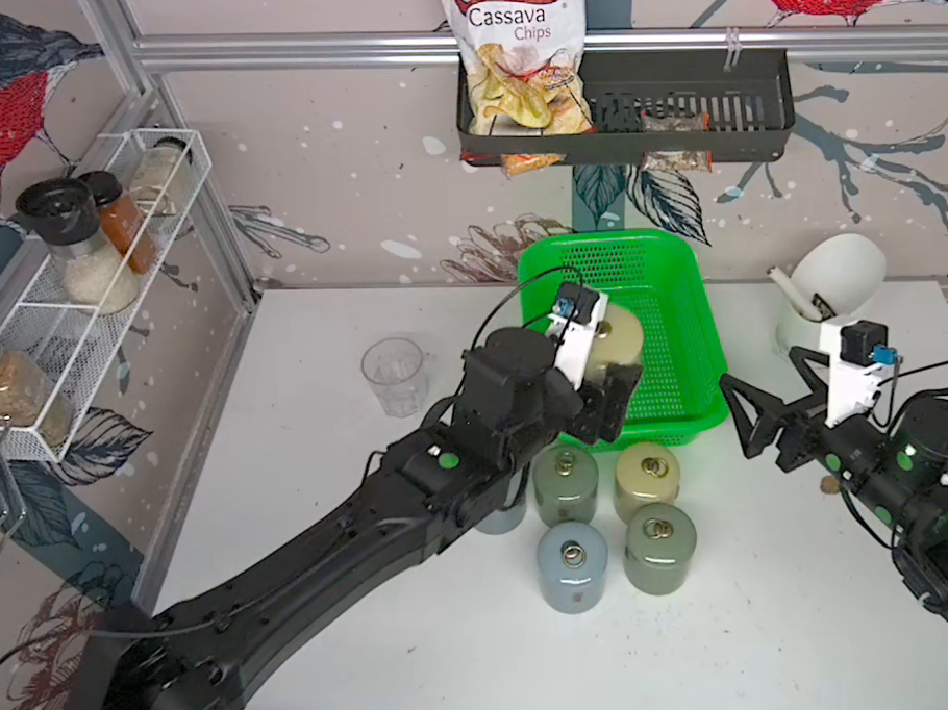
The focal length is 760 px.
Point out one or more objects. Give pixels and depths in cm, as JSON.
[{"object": "white spoon in holder", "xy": [775, 273], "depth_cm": 104.0}, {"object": "small snack packet in basket", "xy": [673, 158], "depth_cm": 90.5}, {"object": "black lid spice jar", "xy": [64, 211], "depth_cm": 69.4}, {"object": "orange spice bottle", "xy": [122, 221], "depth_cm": 76.6}, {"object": "white wire spice rack", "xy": [55, 332], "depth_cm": 76.1}, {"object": "red cassava chips bag", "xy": [517, 3], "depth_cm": 83.4}]
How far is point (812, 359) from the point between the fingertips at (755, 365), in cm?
5.6
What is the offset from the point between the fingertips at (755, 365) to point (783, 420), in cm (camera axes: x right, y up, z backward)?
0.3, -4.5, 8.6
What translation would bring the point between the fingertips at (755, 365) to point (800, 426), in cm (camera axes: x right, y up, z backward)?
1.5, -4.9, 9.6
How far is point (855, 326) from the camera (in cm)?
63.3
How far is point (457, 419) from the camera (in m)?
0.601
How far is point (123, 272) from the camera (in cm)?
75.9
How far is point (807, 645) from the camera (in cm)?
87.5
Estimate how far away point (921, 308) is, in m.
1.216
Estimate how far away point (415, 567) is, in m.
0.555
